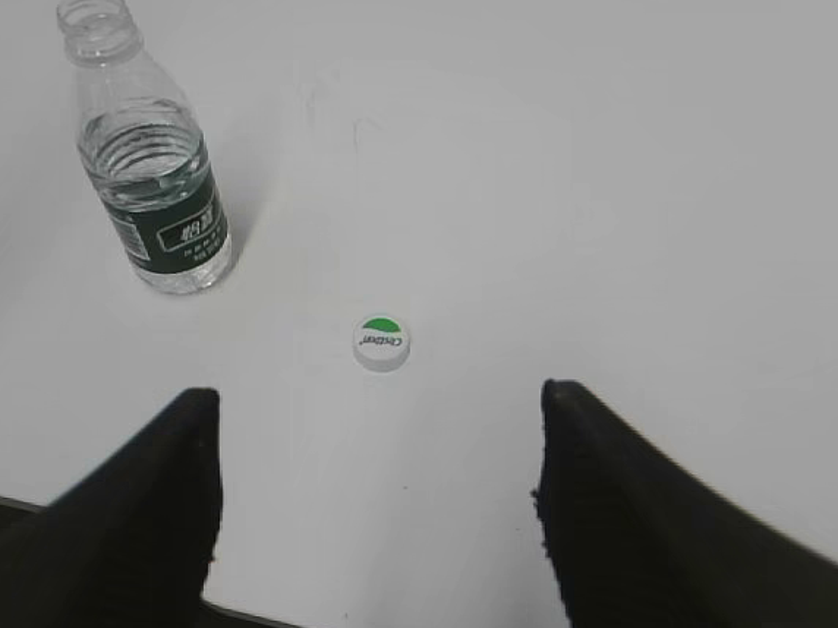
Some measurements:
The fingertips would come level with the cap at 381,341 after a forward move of twenty-five centimetres.
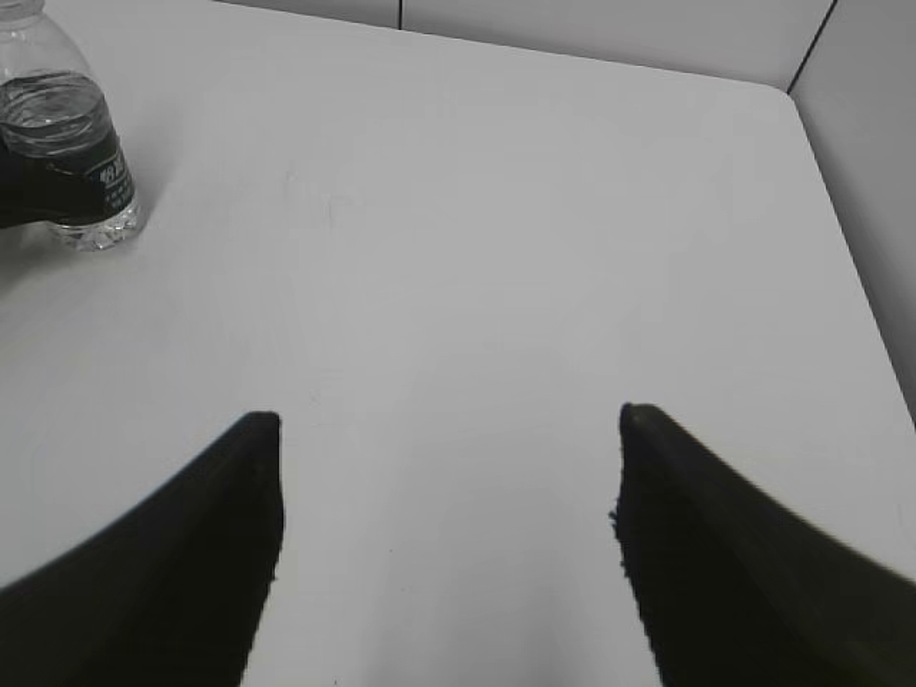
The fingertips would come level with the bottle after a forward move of thirty-one centimetres.
